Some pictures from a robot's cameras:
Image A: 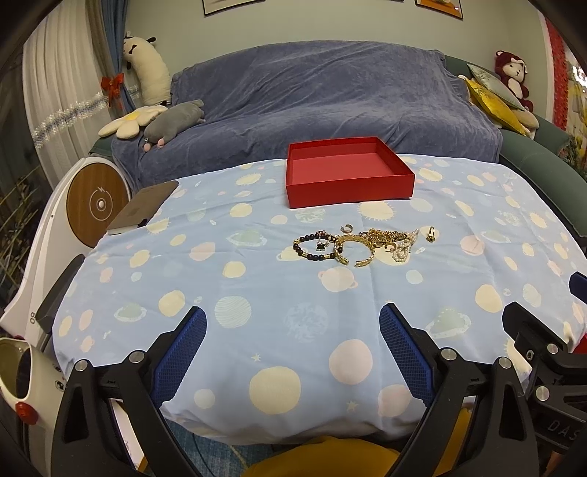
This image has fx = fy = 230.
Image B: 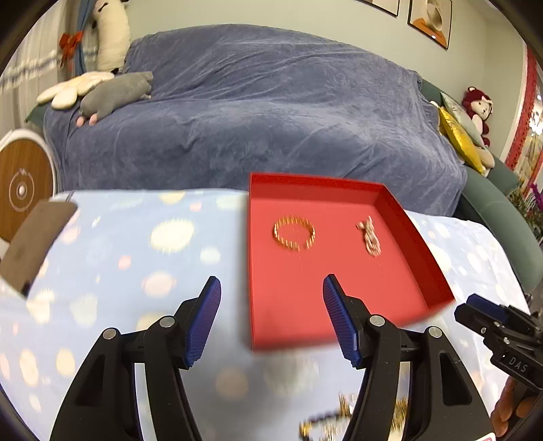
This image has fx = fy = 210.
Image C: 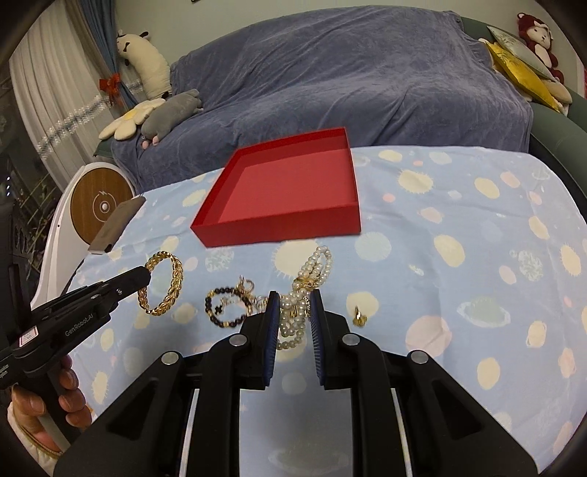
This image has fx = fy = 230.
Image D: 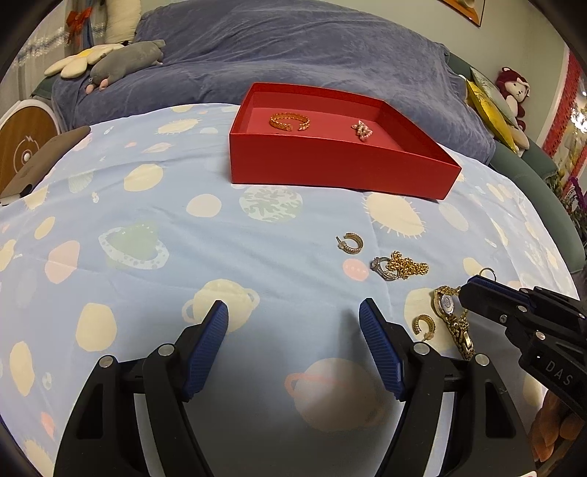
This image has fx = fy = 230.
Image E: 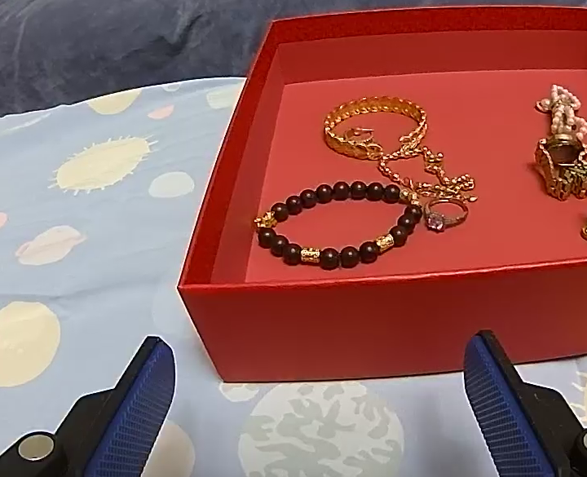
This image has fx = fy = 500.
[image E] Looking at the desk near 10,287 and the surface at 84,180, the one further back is the surface at 84,180.
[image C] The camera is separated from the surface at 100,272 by 39.7 cm.
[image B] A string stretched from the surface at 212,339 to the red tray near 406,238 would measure 30.1 cm.
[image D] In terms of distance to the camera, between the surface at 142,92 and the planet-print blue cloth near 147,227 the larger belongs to the surface at 142,92.
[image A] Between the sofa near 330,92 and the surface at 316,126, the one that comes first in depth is the surface at 316,126.
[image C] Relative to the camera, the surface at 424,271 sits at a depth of 22.5 cm.
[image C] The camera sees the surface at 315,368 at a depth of 19.2 cm.
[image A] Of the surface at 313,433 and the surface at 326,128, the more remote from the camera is the surface at 326,128.
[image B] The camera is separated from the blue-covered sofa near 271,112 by 73.1 cm.
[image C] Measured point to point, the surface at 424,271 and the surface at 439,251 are 3.7 cm apart.
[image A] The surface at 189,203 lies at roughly 49.5 cm from the camera.
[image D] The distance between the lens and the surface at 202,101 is 64.5 cm.
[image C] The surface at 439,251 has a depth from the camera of 23.4 cm.
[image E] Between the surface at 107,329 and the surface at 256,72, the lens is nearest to the surface at 107,329.
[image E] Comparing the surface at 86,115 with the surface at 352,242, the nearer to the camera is the surface at 352,242.
